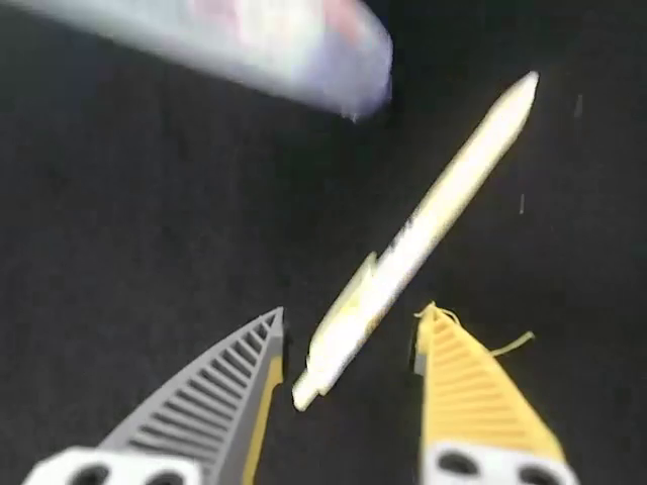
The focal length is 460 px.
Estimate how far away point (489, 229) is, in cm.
18.1
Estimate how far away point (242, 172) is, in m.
0.200
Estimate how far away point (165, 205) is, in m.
0.204
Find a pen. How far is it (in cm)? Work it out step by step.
Position in the image: (425, 227)
Endpoints: (293, 397), (535, 71)
Span in pixels = √((535 - 293)² + (397 - 71)²) = 406 px
True span ≈ 16.2 cm
Depth = focal length × true span / span in pixels = 460 × 16.2 / 406 = 18.4 cm
